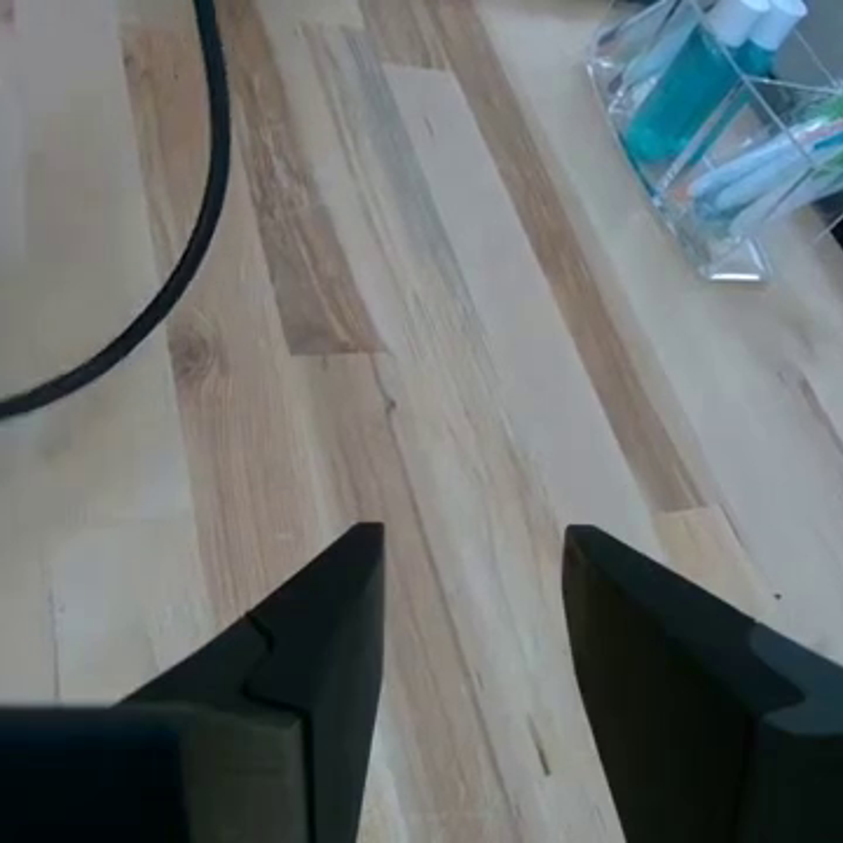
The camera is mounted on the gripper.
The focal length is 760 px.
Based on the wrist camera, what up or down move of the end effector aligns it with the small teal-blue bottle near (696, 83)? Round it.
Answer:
Shift 8 centimeters up to line up.
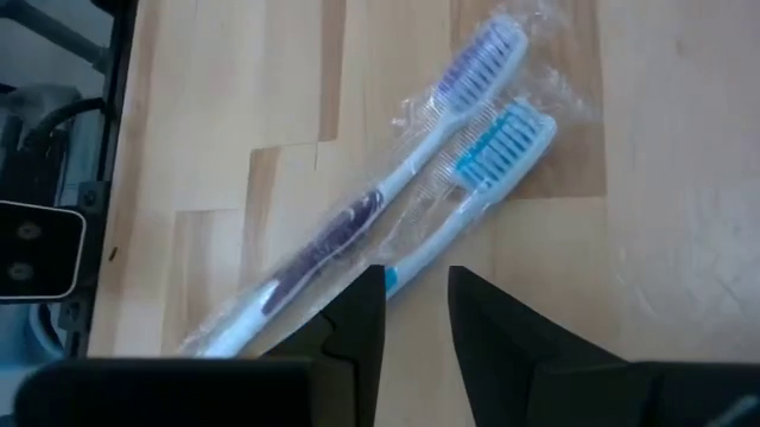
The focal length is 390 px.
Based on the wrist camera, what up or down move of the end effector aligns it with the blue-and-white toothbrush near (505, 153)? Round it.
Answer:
Shift 3 centimeters up to line up.
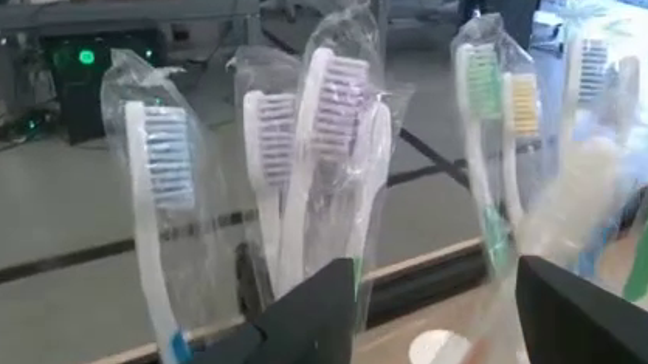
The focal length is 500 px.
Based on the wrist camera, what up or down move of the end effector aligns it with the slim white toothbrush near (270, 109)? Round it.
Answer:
Shift 3 centimeters up to line up.
